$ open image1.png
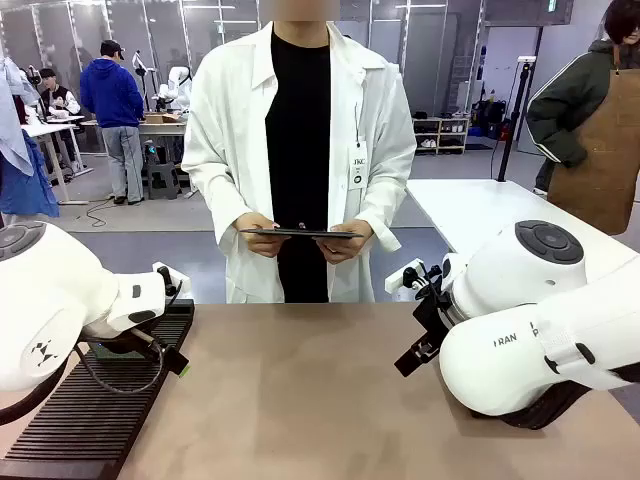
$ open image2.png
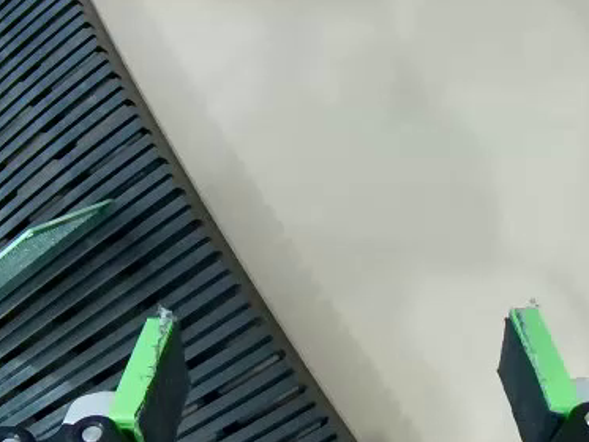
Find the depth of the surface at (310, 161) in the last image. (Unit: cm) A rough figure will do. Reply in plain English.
About 25 cm.
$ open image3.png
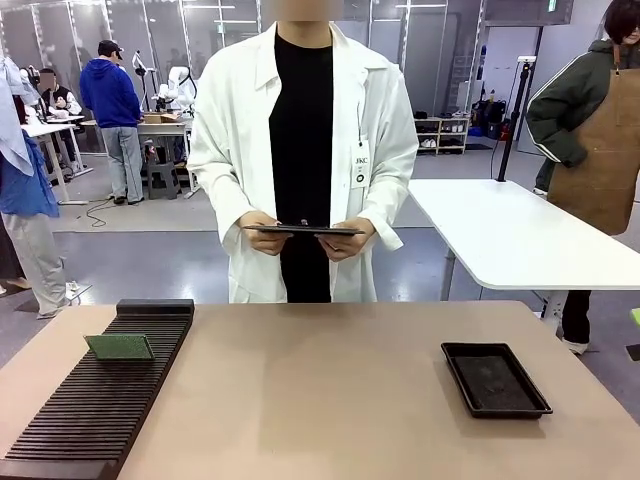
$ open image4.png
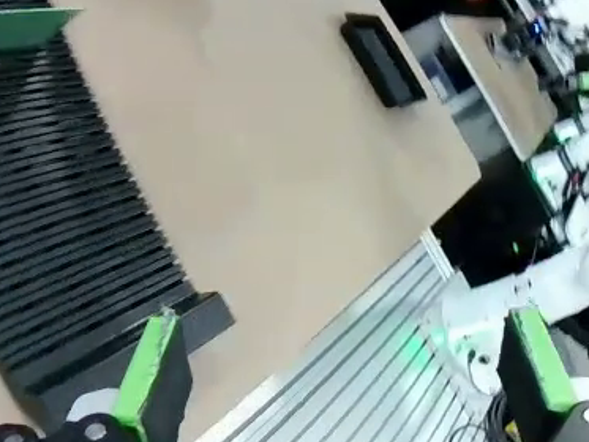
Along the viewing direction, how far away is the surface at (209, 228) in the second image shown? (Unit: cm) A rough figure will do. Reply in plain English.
Somewhere near 24 cm.
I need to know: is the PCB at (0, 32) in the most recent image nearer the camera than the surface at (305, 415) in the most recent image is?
Yes.
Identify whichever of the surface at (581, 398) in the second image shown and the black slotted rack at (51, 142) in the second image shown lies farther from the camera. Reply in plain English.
Probably the black slotted rack at (51, 142) in the second image shown.
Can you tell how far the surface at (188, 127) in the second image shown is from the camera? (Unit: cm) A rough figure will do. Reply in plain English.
I'd estimate 26 cm.
